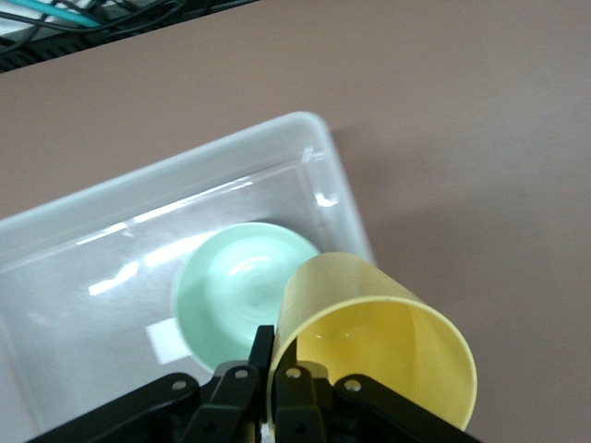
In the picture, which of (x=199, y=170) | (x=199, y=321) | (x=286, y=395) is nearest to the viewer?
(x=286, y=395)

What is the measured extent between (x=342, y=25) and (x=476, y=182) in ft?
0.579

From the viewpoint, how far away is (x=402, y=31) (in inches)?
11.89

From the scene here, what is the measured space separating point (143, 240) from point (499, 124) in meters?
0.320

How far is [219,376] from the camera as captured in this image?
12.2cm

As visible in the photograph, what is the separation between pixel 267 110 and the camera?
30.3 centimetres

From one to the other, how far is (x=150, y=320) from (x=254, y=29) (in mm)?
264

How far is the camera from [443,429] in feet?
0.296

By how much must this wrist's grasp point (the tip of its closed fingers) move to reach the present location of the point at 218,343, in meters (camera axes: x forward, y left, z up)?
(0.129, 0.055, -0.035)

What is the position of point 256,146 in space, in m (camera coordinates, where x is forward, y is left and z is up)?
(0.229, 0.027, 0.051)

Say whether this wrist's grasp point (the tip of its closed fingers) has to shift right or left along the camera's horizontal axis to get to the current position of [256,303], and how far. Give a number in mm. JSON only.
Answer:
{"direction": "left", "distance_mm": 26}

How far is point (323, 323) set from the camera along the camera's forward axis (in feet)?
0.687

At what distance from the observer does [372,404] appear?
10.0cm

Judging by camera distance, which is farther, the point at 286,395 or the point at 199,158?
the point at 199,158

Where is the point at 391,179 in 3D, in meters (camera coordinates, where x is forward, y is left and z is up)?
(0.305, -0.079, 0.039)

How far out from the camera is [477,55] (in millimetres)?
303

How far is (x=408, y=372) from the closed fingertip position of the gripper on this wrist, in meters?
0.063

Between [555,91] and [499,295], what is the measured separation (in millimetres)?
182

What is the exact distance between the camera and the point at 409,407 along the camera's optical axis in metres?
0.100

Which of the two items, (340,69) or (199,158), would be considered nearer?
(199,158)

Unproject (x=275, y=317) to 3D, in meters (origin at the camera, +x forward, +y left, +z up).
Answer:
(0.306, 0.020, -0.079)

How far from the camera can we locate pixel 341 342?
20.7 cm

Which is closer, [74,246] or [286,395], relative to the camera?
[286,395]

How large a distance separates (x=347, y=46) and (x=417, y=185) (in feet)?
0.433

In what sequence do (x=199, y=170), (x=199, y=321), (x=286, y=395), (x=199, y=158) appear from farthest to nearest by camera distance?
1. (x=199, y=321)
2. (x=199, y=170)
3. (x=199, y=158)
4. (x=286, y=395)

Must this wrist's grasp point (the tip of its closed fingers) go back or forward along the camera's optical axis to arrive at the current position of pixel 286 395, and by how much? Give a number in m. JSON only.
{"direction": "back", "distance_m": 0.060}

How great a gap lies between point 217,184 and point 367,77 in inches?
6.15
